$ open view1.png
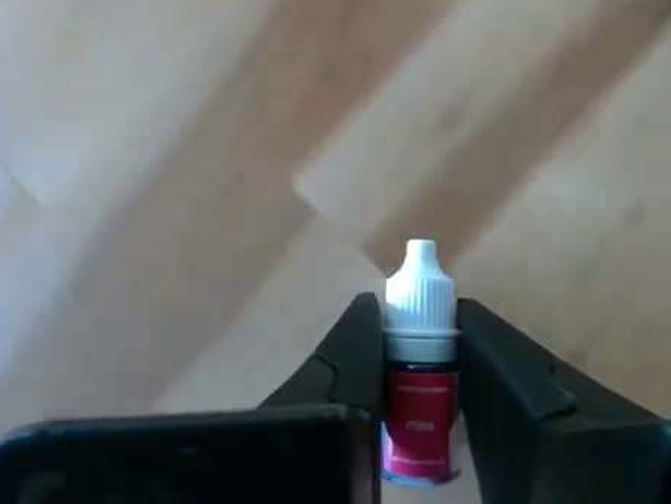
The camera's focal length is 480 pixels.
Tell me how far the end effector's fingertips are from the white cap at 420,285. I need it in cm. Around 2.0cm
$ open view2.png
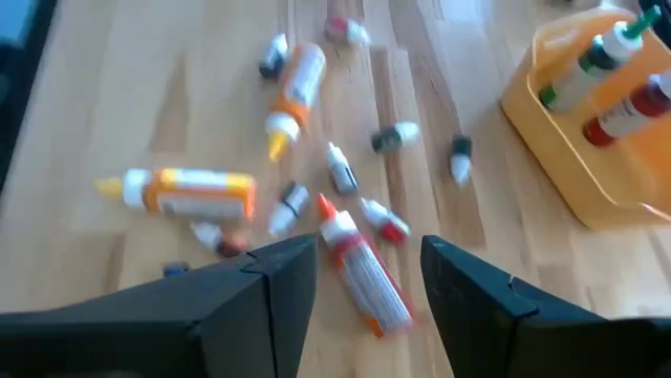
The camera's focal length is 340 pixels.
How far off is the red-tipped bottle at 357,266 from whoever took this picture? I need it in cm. Around 25.7cm
